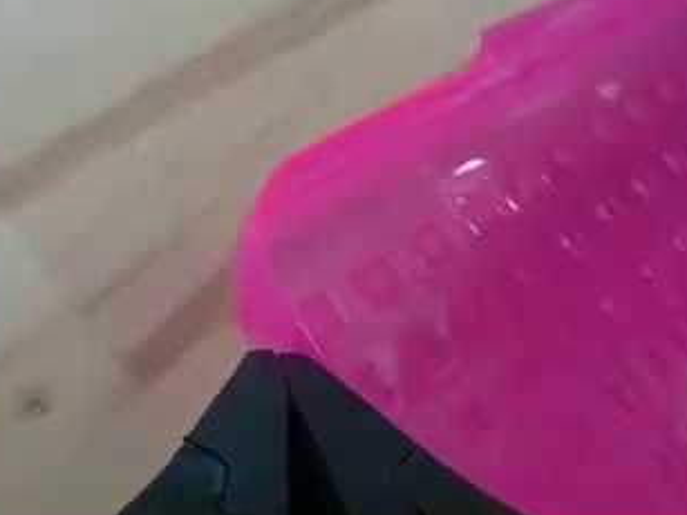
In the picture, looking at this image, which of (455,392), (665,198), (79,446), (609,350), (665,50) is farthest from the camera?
(665,50)

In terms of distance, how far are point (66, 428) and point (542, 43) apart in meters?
0.150

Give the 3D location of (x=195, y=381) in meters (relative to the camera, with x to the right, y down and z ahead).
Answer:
(-0.027, 0.023, 0.131)

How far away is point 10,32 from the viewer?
0.144m

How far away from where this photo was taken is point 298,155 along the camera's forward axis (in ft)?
0.509

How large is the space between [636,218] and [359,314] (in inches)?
3.13

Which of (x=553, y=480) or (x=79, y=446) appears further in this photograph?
(x=553, y=480)

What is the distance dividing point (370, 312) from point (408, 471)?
67 millimetres

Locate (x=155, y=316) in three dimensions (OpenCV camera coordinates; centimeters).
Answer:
(-3.6, 1.1, 13.2)

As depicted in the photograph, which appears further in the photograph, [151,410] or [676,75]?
[676,75]

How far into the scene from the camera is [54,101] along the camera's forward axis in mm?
142

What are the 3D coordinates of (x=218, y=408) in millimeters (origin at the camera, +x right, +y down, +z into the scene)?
(-15, 18, 83)

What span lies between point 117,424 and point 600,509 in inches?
3.59

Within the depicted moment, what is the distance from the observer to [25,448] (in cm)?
11.2

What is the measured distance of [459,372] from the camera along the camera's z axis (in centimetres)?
14.0

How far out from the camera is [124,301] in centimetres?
13.1

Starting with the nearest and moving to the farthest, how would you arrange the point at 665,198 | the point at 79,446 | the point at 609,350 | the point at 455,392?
the point at 79,446, the point at 455,392, the point at 609,350, the point at 665,198

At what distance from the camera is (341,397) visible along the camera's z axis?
89 millimetres

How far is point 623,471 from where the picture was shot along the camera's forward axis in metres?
0.150

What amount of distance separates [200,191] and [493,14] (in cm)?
11.7

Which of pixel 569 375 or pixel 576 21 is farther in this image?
pixel 576 21

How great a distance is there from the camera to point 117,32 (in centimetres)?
15.6

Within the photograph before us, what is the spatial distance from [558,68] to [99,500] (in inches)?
5.78
